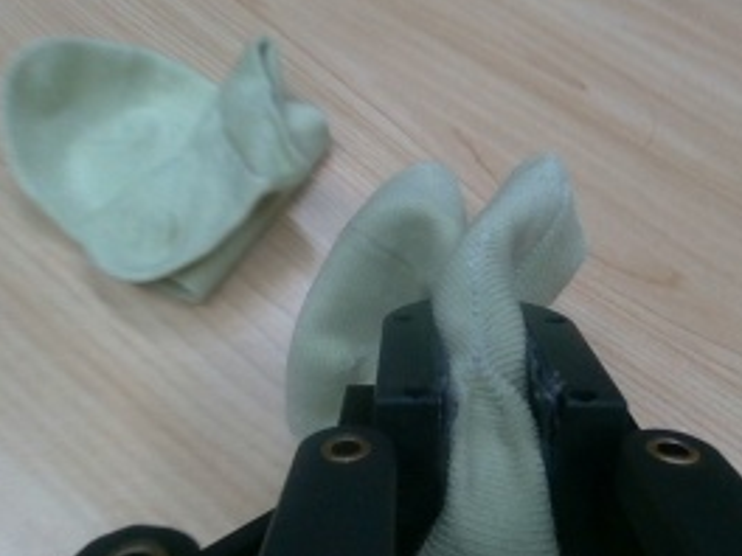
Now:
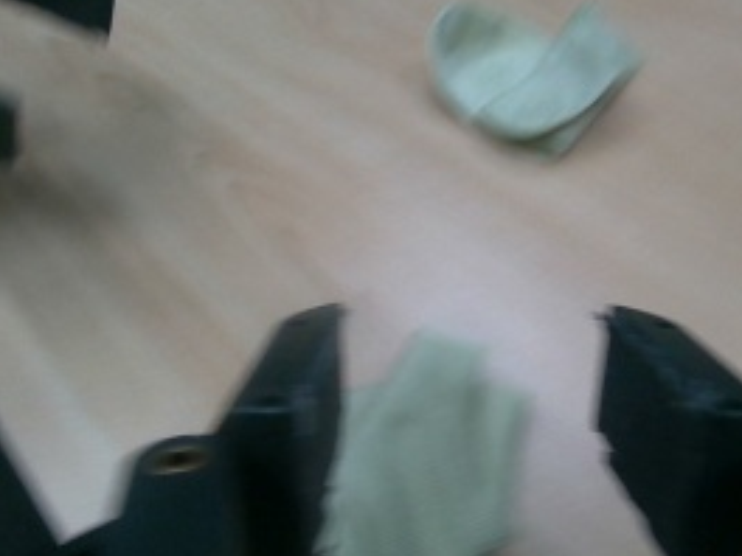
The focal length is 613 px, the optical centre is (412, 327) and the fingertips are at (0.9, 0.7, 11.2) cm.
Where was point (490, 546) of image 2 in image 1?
out of view
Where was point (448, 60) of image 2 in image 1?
[53, 122]
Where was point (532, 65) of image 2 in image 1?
[188, 133]
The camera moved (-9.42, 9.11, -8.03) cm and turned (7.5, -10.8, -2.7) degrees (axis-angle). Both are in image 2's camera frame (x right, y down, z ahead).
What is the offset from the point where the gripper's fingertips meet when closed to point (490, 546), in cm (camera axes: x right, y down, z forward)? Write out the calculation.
Same point in image 1: out of view, so can't triangulate
Estimated depth: about 17.9 cm
Right of the camera = (x - centre x) * depth / focal length = (490 - 412) * 17.9 / 613 = 2.3 cm
Down from the camera = (y - centre y) * depth / focal length = (546 - 327) * 17.9 / 613 = 6.4 cm
Offset = (right, down, depth) - fingertips = (2.3, 6.4, 17.9) - (0.9, 0.7, 11.2) = (1.4, 5.7, 6.7) cm
Is that point where the fingertips would close? no
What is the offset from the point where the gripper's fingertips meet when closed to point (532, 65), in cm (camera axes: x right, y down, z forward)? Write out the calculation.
Same point in image 1: (188, 133)
Lens distortion: small
Without the rotation = (188, 133) rotated by (-7.5, 10.8, 2.7) degrees = (324, 218)
Shift in x = 324 - 532 = -208 px
Pixels from centre = 324 - 412 = -88 px
Depth = (focal length * move right - pixels from centre * move ahead) / shift = (613 * (-9.42) - (-88) * (-8.03)) / (-208) = (-5774.46 - 706.64) / (-208) = -6481.1 / (-208) = 31.2 cm
Right of the camera = (x - centre x) * depth / focal length = (532 - 412) * 31.2 / 613 = 6.1 cm
Down from the camera = (y - centre y) * depth / focal length = (65 - 327) * 31.2 / 613 = -13.3 cm
Offset = (right, down, depth) - fingertips = (6.1, -13.3, 31.2) - (0.9, 0.7, 11.2) = (5.2, -14.0, 20.0) cm
Is that point where the fingertips would close? no
